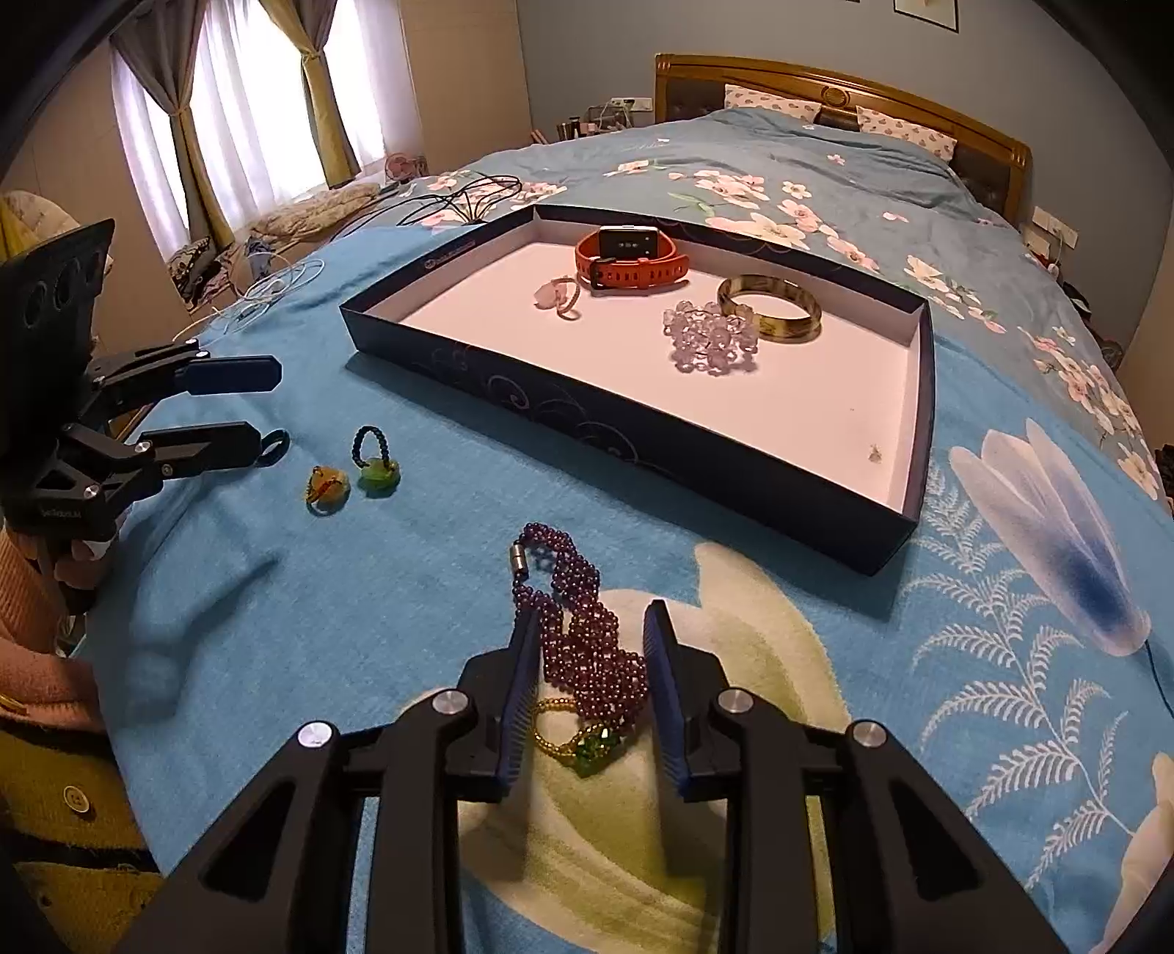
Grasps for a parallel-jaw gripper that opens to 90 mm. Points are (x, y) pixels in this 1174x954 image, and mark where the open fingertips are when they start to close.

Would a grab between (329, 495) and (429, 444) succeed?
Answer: Yes

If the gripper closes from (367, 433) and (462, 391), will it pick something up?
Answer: No

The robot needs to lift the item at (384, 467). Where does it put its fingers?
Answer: [[332, 497], [422, 431]]

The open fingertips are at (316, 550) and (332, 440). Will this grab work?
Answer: Yes

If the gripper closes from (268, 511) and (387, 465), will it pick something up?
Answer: No

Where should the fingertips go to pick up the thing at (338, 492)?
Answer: [[314, 529], [337, 453]]

